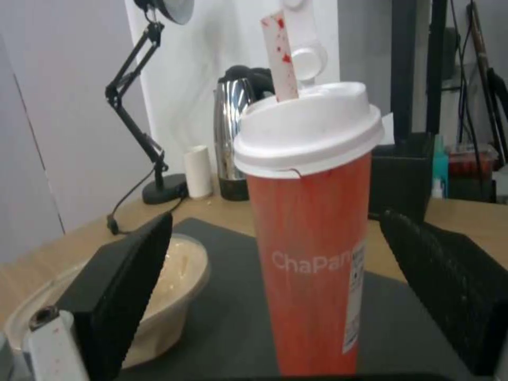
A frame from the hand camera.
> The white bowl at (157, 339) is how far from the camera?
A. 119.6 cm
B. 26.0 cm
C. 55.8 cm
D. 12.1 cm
B
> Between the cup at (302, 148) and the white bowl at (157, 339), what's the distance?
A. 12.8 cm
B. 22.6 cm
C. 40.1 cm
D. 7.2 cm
B
